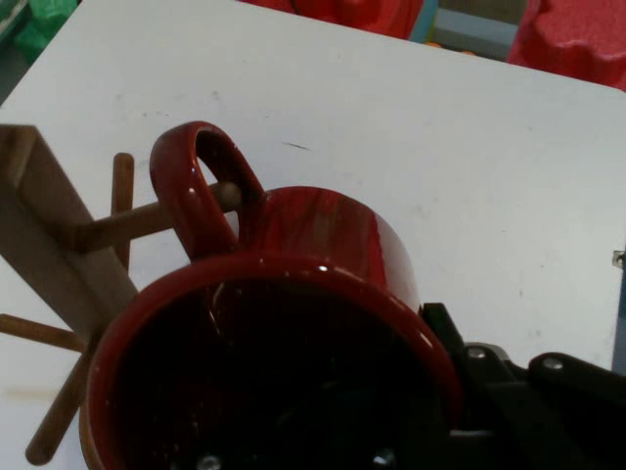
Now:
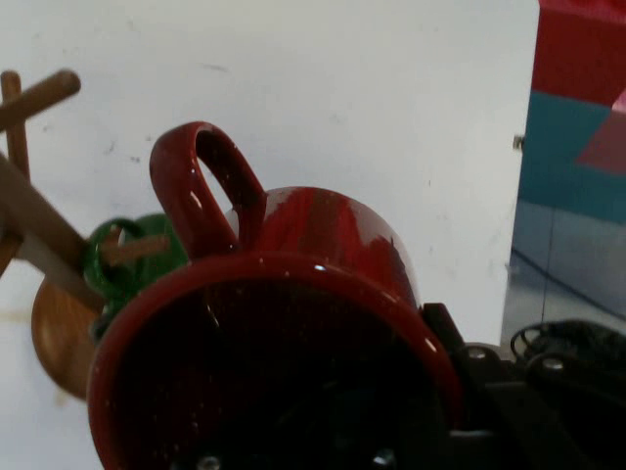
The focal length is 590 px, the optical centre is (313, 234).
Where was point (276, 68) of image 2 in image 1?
[358, 151]
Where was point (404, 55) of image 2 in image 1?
[494, 151]
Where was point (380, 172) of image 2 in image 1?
[466, 274]
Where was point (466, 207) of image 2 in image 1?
[560, 323]
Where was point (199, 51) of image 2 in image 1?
[280, 127]
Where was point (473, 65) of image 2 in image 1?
[568, 168]
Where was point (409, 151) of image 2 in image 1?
[497, 253]
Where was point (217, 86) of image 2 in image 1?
[296, 165]
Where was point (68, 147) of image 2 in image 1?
hidden
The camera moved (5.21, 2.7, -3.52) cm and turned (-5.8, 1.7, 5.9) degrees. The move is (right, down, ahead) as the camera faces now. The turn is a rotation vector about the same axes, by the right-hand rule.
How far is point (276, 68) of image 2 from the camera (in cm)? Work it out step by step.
In image 1: (358, 151)
Lens distortion: small
Without the rotation = (358, 151) rotated by (5.8, -1.7, -5.9) degrees = (329, 86)
Disparity in x = 329 − 276 = 53 px
Pixels from centre = 329 − 313 = 16 px
Depth = (focal length × move right − pixels from centre × move ahead) / disparity = (590 × 5.21 − 16 × (-3.52)) / 53 = (3073.9 − (-56.32)) / 53 = 3130.22 / 53 = 59.1 cm
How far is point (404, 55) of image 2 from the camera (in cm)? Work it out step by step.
In image 1: (494, 151)
Lens distortion: small
Without the rotation = (494, 151) rotated by (5.8, -1.7, -5.9) degrees = (466, 72)
Disparity in x = 466 − 404 = 62 px
Pixels from centre = 466 − 313 = 153 px
Depth = (focal length × move right − pixels from centre × move ahead) / disparity = (590 × 5.21 − 153 × (-3.52)) / 62 = (3073.9 − (-538.56)) / 62 = 3612.46 / 62 = 58.3 cm
